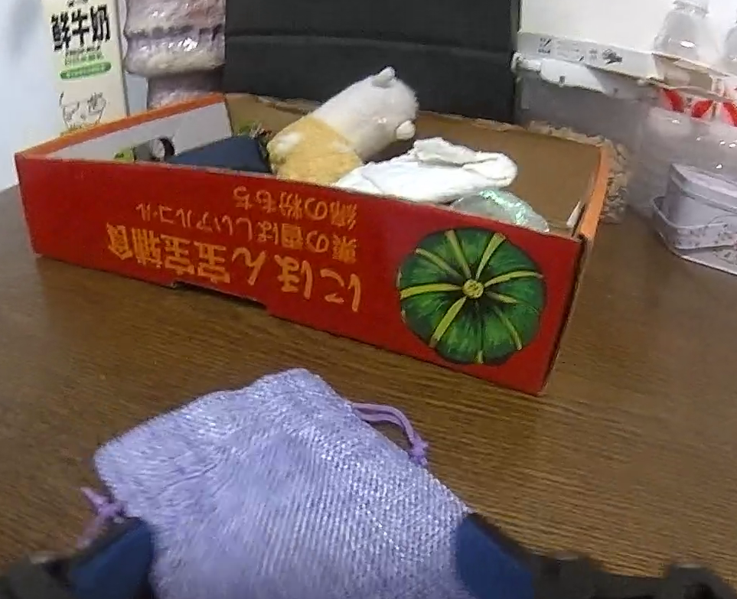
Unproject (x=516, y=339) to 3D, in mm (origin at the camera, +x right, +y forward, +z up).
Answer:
(58, 218, -14)

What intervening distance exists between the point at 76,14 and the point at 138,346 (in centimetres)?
41.0

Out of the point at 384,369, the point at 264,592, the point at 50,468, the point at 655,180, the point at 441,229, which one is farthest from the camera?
the point at 655,180

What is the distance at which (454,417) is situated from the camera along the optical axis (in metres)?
0.21

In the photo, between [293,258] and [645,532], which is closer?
[645,532]

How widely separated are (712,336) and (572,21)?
1.107ft

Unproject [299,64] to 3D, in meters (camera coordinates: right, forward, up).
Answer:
(-0.054, 0.465, 0.207)

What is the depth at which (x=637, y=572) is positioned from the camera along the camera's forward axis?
150 mm

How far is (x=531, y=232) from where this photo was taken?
0.647ft

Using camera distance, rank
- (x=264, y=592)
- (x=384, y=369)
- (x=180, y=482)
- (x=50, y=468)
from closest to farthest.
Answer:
1. (x=264, y=592)
2. (x=180, y=482)
3. (x=50, y=468)
4. (x=384, y=369)

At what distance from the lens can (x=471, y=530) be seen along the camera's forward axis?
12.1 cm

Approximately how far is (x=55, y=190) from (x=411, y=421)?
0.793ft

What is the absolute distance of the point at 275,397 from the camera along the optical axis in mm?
177

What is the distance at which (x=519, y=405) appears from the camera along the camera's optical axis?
22.1 centimetres

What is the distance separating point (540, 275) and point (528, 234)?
1.6 cm

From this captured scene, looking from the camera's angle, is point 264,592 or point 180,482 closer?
point 264,592

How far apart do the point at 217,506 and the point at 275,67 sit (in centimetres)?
42.5

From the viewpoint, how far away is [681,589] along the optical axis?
72 millimetres

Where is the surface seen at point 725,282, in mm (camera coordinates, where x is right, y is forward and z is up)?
(271, 370, 24)

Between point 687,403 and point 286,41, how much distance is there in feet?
1.36

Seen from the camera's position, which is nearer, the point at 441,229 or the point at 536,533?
the point at 536,533

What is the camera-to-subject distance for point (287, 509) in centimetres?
14.1

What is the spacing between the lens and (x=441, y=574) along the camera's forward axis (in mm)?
126
